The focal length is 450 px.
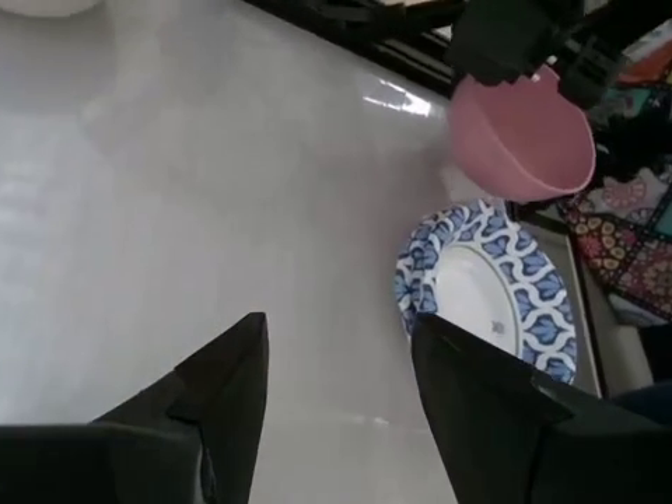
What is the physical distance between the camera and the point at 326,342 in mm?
352

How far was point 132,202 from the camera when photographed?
0.977 feet

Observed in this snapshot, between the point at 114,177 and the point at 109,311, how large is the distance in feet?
0.302

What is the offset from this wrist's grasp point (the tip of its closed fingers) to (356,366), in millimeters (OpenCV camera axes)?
(14, 70, 251)

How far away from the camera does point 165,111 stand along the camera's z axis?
0.335 metres

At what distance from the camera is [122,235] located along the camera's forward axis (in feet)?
0.942

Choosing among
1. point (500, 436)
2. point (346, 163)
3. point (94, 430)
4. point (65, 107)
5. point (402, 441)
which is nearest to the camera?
point (94, 430)

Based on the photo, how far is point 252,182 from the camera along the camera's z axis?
1.181 feet

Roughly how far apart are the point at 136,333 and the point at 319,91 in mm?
284

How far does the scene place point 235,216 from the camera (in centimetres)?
34.2

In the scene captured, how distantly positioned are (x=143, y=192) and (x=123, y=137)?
43 millimetres

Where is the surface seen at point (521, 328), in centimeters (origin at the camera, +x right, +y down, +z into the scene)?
(17.3, 7.2, 44.1)

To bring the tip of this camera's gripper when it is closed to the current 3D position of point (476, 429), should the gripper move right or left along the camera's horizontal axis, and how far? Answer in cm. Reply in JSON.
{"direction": "right", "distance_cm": 2.2}

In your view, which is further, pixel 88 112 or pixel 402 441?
pixel 402 441

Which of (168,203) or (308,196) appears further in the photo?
(308,196)

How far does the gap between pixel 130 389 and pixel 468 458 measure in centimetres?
23.9

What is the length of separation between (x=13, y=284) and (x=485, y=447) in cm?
27.0

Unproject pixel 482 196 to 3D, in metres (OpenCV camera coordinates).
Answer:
(0.163, -0.062, 0.525)

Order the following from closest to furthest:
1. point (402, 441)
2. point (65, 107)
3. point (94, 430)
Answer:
point (94, 430)
point (65, 107)
point (402, 441)

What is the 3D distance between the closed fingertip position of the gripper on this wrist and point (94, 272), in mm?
222

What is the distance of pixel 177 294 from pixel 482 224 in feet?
0.949

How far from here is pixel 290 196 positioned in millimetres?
377

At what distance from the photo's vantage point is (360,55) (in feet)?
1.595

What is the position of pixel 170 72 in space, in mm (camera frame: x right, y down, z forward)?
(-132, -142, 348)

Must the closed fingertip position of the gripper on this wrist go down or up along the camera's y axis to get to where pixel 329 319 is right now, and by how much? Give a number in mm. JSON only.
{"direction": "down", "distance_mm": 34}

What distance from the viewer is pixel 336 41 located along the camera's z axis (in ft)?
1.535
